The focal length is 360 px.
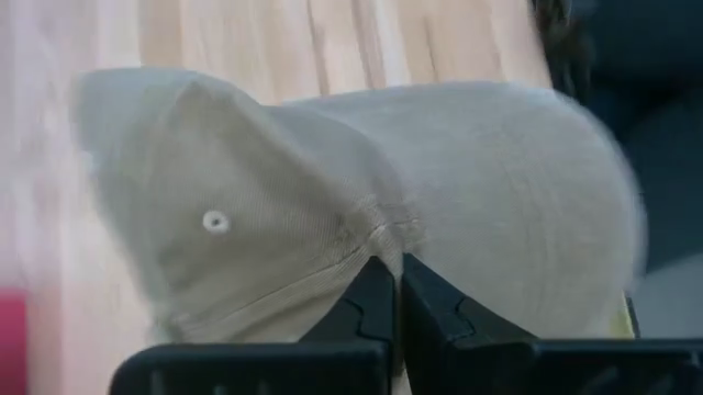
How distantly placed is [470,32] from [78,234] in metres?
0.469

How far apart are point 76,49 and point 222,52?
17.0 cm

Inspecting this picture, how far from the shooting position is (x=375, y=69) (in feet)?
1.275

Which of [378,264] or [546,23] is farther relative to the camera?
[546,23]

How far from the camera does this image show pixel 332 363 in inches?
1.38

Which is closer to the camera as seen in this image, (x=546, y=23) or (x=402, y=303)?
(x=402, y=303)

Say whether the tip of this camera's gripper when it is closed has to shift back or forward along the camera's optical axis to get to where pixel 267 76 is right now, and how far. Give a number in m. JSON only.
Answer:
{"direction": "forward", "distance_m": 0.281}

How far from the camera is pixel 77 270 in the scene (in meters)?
0.351

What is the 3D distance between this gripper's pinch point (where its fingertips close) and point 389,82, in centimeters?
31.4

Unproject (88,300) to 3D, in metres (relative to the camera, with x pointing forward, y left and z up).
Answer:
(0.344, 0.260, -0.097)

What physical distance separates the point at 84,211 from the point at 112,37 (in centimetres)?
20.3

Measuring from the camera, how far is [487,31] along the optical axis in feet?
1.299

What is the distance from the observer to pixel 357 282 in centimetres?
8.4

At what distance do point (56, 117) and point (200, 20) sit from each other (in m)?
0.191

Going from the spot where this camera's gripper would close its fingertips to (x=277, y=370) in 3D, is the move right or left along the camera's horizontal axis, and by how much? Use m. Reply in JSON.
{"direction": "left", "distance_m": 0.018}

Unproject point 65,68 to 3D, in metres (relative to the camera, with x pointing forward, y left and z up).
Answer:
(0.398, 0.327, 0.150)

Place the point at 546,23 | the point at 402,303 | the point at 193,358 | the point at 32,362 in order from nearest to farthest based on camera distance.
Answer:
the point at 193,358
the point at 402,303
the point at 32,362
the point at 546,23

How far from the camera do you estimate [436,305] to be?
0.070m

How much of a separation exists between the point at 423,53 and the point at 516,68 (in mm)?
103

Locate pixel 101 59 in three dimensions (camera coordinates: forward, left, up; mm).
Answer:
(399, 287, 161)

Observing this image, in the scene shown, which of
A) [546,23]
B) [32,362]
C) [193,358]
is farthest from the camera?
[546,23]

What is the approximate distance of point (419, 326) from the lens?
7.5 centimetres

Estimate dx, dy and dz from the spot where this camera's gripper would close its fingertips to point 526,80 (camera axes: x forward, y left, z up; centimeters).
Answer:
(27.3, -17.6, 15.0)

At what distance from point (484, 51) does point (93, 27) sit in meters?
0.448

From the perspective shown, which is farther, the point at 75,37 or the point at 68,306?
the point at 75,37

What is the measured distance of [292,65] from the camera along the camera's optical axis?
392 mm

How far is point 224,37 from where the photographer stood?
401 mm
